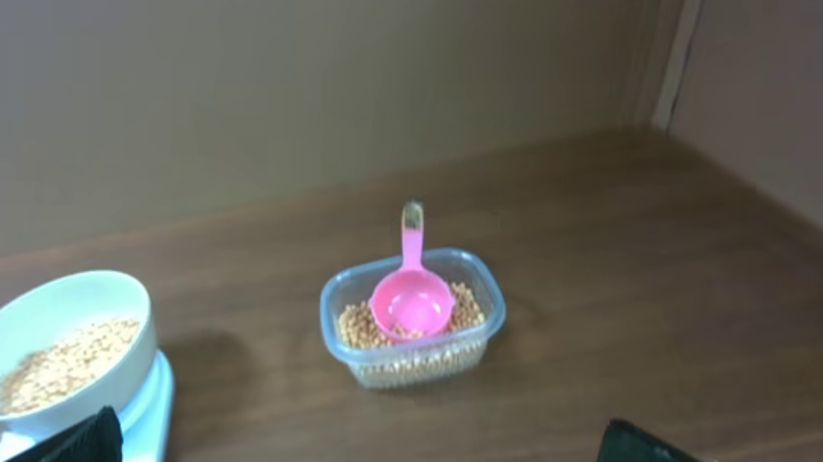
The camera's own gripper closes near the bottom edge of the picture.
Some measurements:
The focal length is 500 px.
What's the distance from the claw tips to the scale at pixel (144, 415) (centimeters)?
Something like 41.6 cm.
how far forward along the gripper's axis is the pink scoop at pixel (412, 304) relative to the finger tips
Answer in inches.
13.9 in along the approach axis.
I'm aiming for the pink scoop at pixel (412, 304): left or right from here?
That's right.
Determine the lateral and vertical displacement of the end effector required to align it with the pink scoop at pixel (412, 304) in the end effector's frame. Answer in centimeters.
Move 4.8 cm right and 17.0 cm down.
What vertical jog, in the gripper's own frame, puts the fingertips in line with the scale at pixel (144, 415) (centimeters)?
Shift 24.2 cm down.
